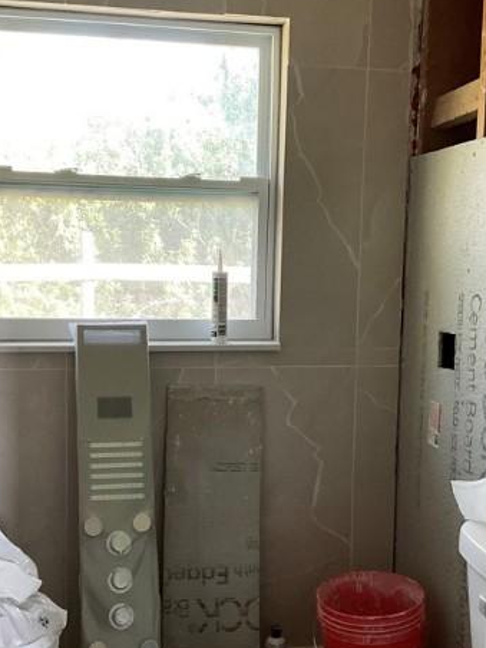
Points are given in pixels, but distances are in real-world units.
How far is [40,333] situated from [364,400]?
1.02m

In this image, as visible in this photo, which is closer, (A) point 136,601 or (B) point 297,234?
(A) point 136,601

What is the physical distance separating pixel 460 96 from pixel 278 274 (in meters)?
0.72

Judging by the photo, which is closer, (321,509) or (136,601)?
(136,601)

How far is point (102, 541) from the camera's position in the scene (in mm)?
2220

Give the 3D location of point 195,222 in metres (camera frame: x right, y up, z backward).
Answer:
(-0.15, 0.31, -2.63)

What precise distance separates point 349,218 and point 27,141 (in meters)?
0.99

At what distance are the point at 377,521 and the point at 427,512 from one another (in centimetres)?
26

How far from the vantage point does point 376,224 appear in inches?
105

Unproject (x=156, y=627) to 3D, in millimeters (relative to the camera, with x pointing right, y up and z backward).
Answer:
(-227, -801, -2213)

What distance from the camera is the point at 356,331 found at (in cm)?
267

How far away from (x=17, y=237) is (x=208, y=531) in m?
1.05

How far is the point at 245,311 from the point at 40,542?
94 cm

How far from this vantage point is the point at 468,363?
227 centimetres

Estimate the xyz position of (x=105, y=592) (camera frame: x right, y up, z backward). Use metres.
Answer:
(-0.36, -0.70, -2.19)

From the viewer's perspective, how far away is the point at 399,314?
8.84ft

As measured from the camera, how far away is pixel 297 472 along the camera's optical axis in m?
2.66

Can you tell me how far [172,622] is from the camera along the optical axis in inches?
99.4

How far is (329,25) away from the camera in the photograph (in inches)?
102

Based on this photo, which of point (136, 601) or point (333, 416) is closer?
point (136, 601)

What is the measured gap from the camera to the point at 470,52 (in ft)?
8.63
